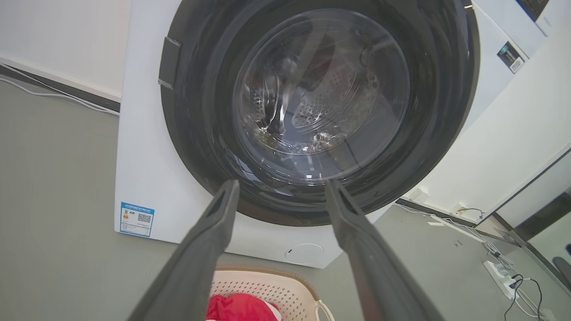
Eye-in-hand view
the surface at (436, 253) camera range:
1025mm.
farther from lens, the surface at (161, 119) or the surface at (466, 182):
The surface at (466, 182).
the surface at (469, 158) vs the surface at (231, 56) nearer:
The surface at (231, 56).
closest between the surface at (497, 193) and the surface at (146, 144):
The surface at (146, 144).
